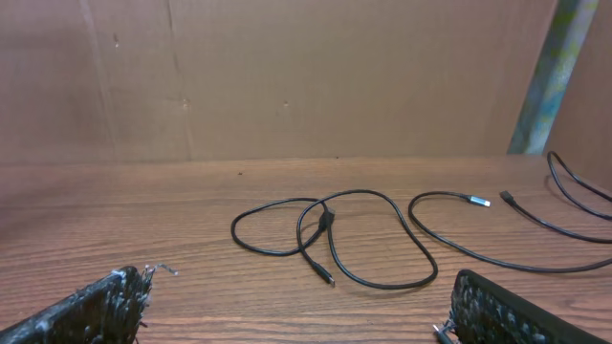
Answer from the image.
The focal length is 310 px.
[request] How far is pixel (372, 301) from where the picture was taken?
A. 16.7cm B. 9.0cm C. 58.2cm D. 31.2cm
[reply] D
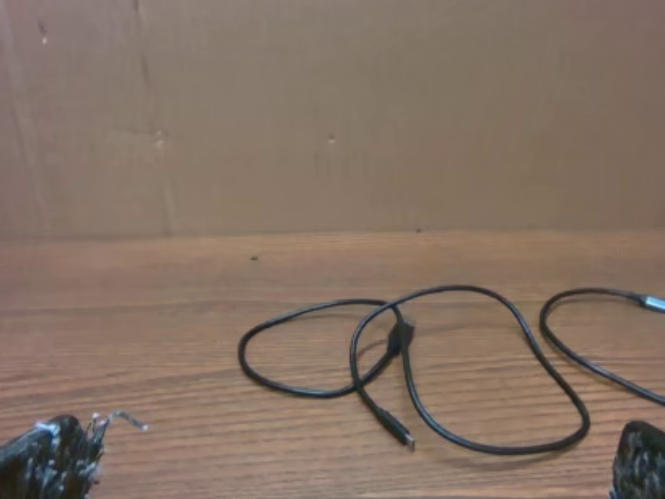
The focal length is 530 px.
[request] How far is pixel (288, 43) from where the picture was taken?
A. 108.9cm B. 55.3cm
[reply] B
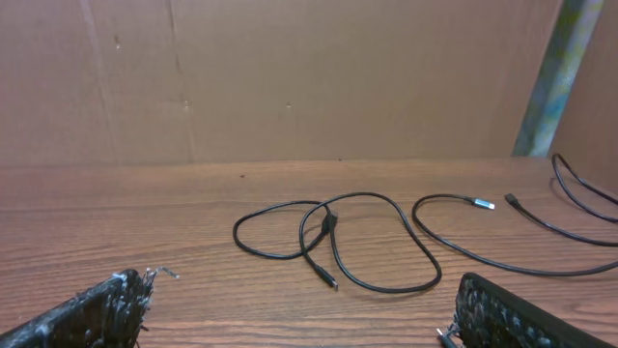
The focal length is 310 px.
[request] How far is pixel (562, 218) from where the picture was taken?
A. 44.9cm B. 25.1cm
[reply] A
